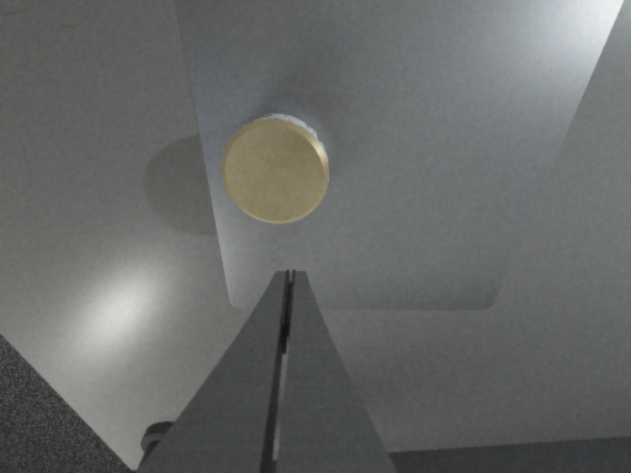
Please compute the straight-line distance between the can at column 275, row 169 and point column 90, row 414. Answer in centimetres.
~51.3 cm
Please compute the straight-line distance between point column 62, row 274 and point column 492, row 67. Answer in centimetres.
~45.4 cm
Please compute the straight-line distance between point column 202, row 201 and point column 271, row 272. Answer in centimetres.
~10.3 cm
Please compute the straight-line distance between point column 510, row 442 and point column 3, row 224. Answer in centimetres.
~77.5 cm
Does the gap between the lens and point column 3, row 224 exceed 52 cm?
no
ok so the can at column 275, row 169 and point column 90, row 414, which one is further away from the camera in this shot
point column 90, row 414
